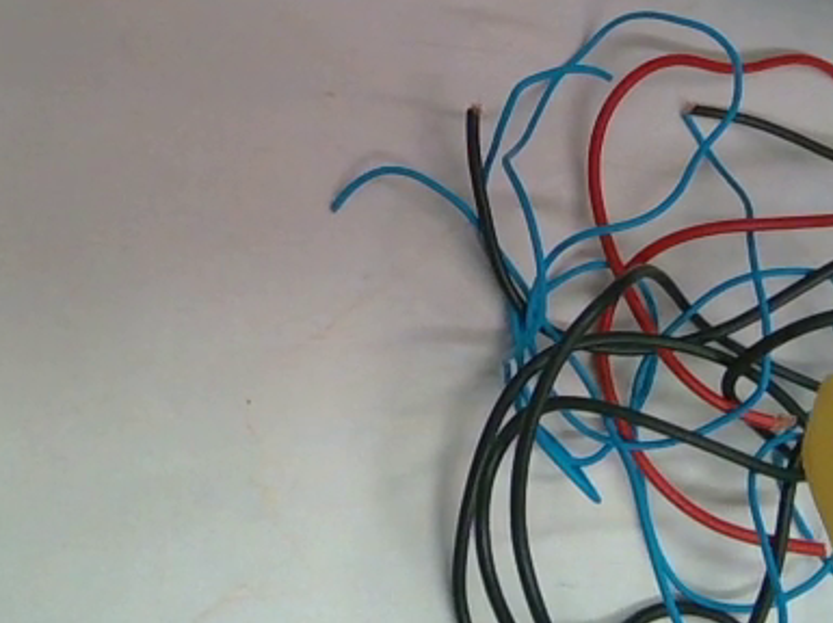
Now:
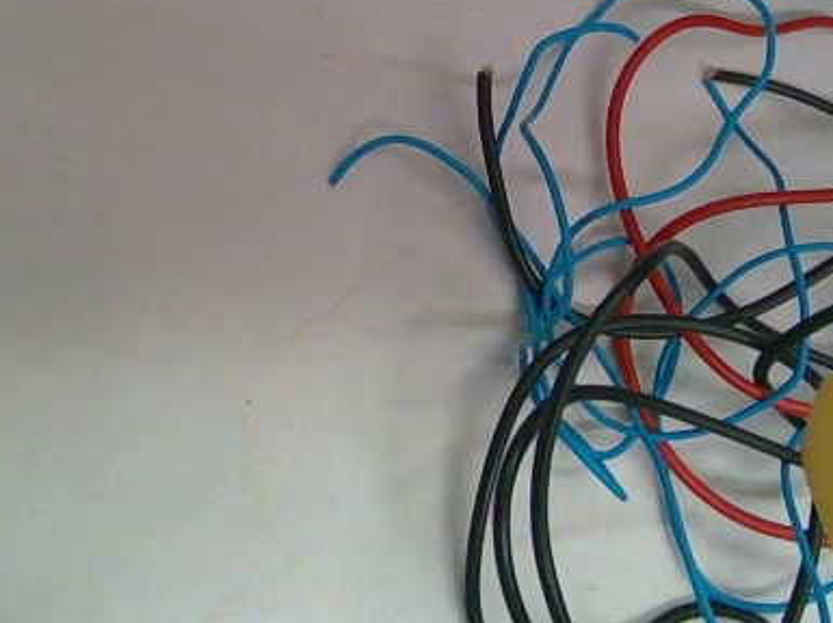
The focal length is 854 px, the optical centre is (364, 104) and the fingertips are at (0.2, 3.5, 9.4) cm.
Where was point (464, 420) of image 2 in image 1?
[452, 427]
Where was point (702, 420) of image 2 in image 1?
[674, 431]
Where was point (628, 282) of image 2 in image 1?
[601, 302]
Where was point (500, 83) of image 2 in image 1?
[488, 119]
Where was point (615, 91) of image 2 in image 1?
[596, 125]
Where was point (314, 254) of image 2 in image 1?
[316, 274]
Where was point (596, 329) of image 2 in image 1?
[570, 345]
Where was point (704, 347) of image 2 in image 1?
[676, 362]
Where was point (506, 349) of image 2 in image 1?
[492, 362]
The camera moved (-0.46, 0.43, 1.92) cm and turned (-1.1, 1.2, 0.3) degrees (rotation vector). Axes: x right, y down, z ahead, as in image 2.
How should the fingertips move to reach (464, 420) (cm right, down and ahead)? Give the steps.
Match in image 1: (452, 427)
Lens distortion: small
Without the rotation = (452, 427) rotated by (1.1, -1.2, -0.3) degrees = (435, 407)
Disparity in x = 435 - 464 = -29 px
Pixels from centre = 435 - 364 = 71 px
Depth = (focal length * move right - pixels from centre * move ahead) / disparity = (854 * (-0.46) - 71 * 1.92) / (-29) = (-392.84 - 136.32) / (-29) = -529.16 / (-29) = 18.2 cm
Right of the camera = (x - centre x) * depth / focal length = (464 - 364) * 18.2 / 854 = 2.1 cm
Down from the camera = (y - centre y) * depth / focal length = (420 - 104) * 18.2 / 854 = 6.7 cm
From the fingertips = (right, down, depth) - fingertips = (2.1, 6.7, 18.2) - (0.2, 3.5, 9.4) = (1.9, 3.2, 8.8) cm
Would the fingertips close on that exact spot? no
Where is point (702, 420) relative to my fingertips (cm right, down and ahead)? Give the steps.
Match in image 1: (674, 431)
Lens distortion: small
Without the rotation = (674, 431) rotated by (1.1, -1.2, -0.3) degrees = (653, 408)
Disparity in x = 653 - 702 = -49 px
Pixels from centre = 653 - 364 = 289 px
Depth = (focal length * move right - pixels from centre * move ahead) / disparity = (854 * (-0.46) - 289 * 1.92) / (-49) = (-392.84 - 554.88) / (-49) = -947.72 / (-49) = 19.3 cm
Right of the camera = (x - centre x) * depth / focal length = (702 - 364) * 19.3 / 854 = 7.6 cm
Down from the camera = (y - centre y) * depth / focal length = (420 - 104) * 19.3 / 854 = 7.1 cm
From the fingertips = (right, down, depth) - fingertips = (7.6, 7.1, 19.3) - (0.2, 3.5, 9.4) = (7.4, 3.6, 9.9) cm
Would the fingertips close on that exact spot? no
